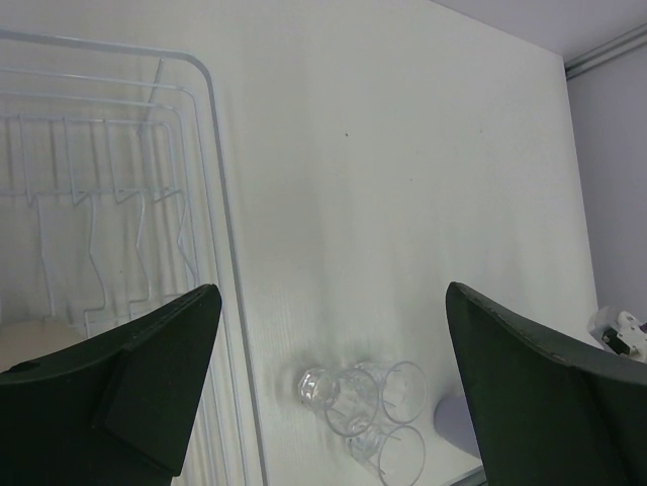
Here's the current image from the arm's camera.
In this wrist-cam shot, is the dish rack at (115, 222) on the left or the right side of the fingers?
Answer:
Pretty sure it's left.
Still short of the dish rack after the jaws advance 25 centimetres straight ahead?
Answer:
nope
